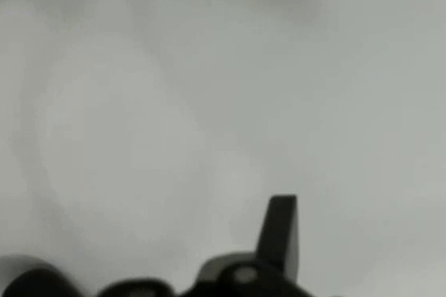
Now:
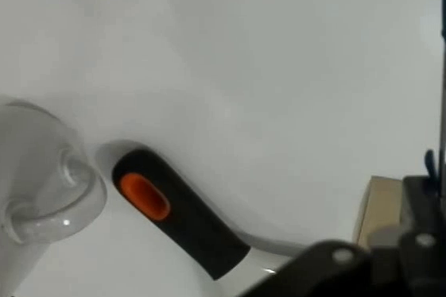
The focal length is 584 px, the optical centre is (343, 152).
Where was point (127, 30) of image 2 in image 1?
[25, 134]
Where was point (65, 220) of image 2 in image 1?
out of view
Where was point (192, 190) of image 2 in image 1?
out of view
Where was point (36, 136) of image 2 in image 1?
out of view
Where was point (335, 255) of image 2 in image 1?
on the gripper
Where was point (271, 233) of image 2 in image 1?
out of view
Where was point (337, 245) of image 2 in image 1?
on the gripper
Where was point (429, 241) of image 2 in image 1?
on the gripper
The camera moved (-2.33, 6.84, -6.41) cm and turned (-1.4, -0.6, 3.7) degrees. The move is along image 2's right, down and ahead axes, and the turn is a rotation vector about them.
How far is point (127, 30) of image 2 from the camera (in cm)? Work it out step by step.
Match in image 1: (25, 134)
Lens distortion: small
Corrected for the turn = (25, 134) rotated by (1.4, 0.6, -3.7) degrees = (32, 140)
Parallax in y = 140 − 30 = 110 px
Pixels from centre = 140 − 152 = -12 px
Depth = (focal length × move down − pixels from centre × move ahead) ÷ parallax = (584 × 6.84 − (-12) × (-6.41)) ÷ 110 = (3994.56 − 76.92) ÷ 110 = 3917.64 ÷ 110 = 35.6 cm
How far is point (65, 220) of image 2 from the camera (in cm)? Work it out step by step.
Match in image 1: out of view, so can't triangulate
Depth ≈ 29.6 cm
